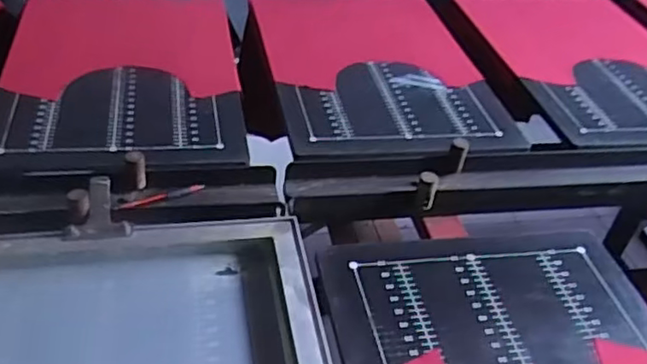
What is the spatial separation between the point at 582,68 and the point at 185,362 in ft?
3.17

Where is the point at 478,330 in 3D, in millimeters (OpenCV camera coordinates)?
(181, 174, 747)

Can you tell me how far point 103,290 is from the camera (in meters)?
0.72

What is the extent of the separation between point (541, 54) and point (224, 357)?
0.94 m

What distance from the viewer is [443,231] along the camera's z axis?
0.91m

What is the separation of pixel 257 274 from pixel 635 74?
2.968 feet

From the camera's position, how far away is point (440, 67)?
3.945ft

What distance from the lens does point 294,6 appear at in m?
1.35

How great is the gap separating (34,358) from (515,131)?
0.79 m

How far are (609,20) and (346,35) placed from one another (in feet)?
2.04

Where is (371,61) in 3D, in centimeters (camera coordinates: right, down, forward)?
(8.8, -22.1, 120.7)

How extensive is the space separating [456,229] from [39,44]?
0.79 m

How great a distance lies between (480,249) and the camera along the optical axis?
84.3cm

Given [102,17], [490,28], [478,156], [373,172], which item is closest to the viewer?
[373,172]

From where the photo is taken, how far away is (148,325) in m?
0.69

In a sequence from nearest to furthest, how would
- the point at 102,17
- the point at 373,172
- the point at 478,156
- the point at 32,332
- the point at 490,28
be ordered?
the point at 32,332, the point at 373,172, the point at 478,156, the point at 102,17, the point at 490,28

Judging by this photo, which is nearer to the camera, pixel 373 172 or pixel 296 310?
pixel 296 310

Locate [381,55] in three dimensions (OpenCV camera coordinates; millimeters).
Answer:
(109, -237, 1225)

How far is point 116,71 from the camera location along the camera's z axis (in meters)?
1.10

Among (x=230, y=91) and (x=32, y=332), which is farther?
(x=230, y=91)

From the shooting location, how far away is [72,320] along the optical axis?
2.248 feet

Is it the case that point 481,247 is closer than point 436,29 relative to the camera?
Yes

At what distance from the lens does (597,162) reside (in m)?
1.04
